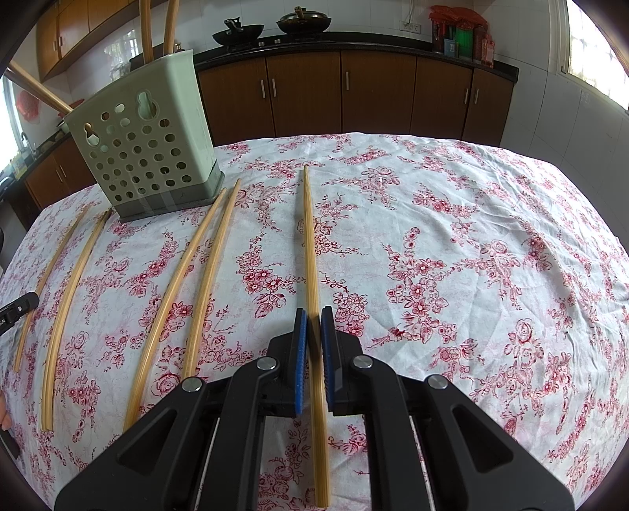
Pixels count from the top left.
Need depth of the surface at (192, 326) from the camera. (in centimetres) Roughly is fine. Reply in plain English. 13 cm from the camera.
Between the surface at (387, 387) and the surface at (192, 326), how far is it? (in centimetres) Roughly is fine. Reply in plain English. Looks like 11 cm.
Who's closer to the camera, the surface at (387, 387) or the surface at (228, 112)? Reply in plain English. Looks like the surface at (387, 387).
